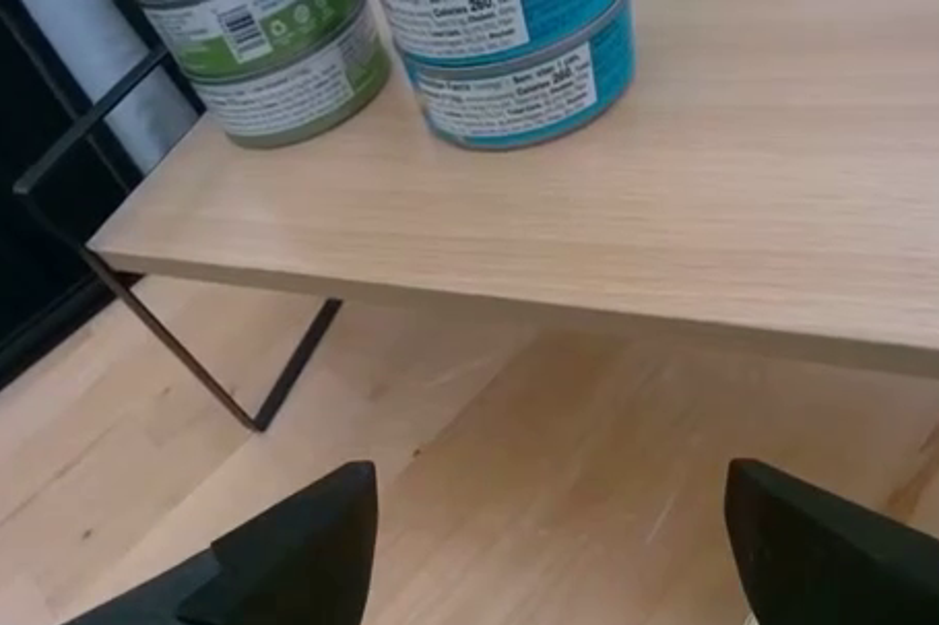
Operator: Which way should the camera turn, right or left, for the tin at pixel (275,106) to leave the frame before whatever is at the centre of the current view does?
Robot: Right
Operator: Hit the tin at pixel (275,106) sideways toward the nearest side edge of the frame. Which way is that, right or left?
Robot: Left
